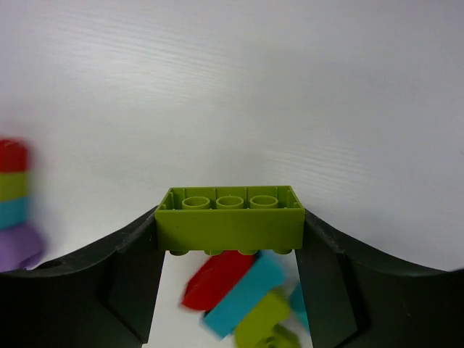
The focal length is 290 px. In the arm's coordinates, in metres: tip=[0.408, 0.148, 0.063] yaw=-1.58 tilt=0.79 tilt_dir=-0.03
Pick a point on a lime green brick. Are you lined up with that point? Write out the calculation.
Lime green brick: pixel (230, 225)
Spot straight below the gripper: (229, 212)
Error right in the picture ~ 0.000 m
Error up in the picture ~ 0.000 m
Picture right, in the arm's axes = (cos(yaw), sin(yaw)) = (cos(-1.58), sin(-1.58)) = (-0.009, -1.000)
Picture up, in the arm's axes = (-sin(yaw), cos(yaw)) = (1.000, -0.009)
Move = error right * picture right + error up * picture up = 0.000 * (-0.009, -1.000) + 0.000 * (1.000, -0.009) = (0.000, 0.000) m
New position = tip + move = (0.408, 0.148) + (0.000, 0.000) = (0.408, 0.148) m
Length of the move = sqrt(0.000**2 + 0.000**2) = 0.000 m
Lined up (within 0.02 m)? 0.000 < 0.02, so yes
